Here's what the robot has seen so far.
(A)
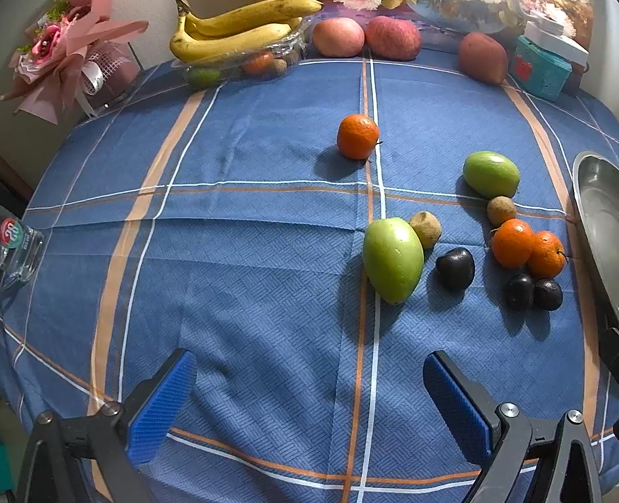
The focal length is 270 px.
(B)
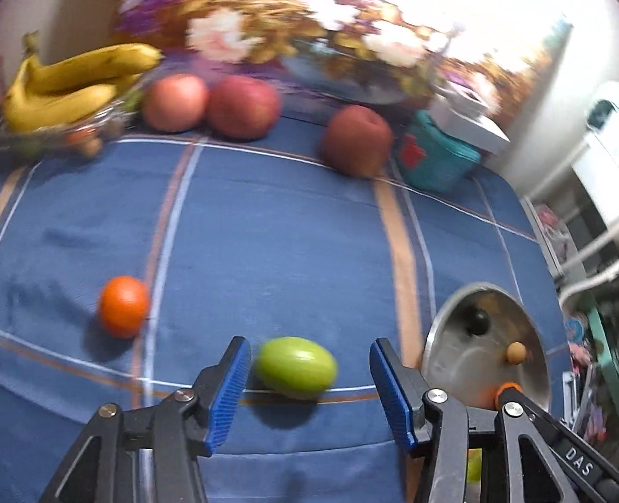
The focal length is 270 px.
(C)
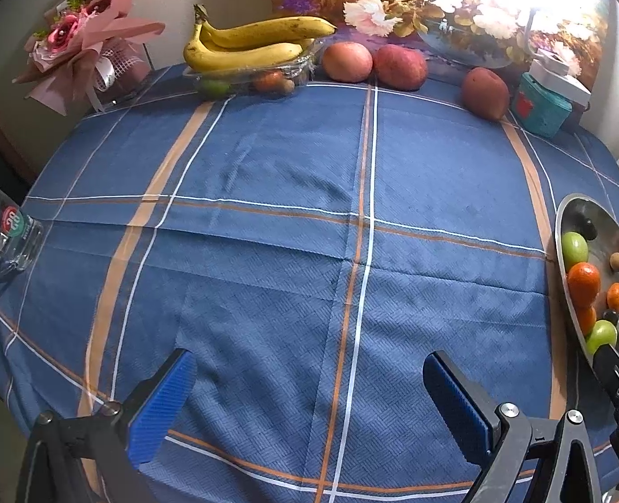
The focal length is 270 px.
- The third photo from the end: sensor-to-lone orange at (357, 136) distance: 19.8 cm.
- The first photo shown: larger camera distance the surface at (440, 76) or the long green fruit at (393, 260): The surface at (440, 76).
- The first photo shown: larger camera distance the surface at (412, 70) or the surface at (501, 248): The surface at (412, 70).
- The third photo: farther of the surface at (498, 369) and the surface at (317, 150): The surface at (317, 150).
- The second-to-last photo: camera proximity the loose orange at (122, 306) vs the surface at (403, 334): The loose orange at (122, 306).
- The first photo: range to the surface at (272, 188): 22.1 cm.
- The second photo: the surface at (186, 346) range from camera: 15.9 cm.
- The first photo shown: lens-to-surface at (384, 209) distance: 20.0 cm.
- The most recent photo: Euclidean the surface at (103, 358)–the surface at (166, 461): 10.9 cm.
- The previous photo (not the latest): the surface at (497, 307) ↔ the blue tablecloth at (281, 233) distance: 24.6 cm.
